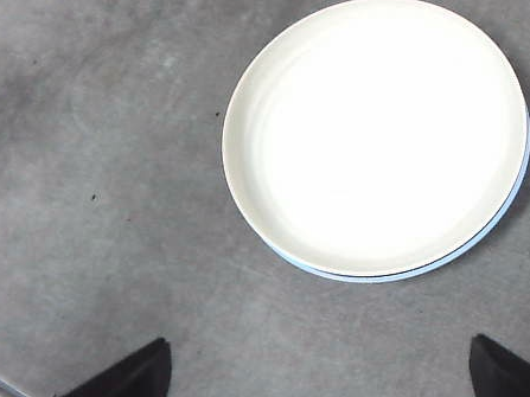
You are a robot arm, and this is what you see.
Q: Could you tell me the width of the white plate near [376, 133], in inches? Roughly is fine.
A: 8 inches
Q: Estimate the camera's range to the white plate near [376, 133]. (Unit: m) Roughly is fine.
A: 0.39 metres
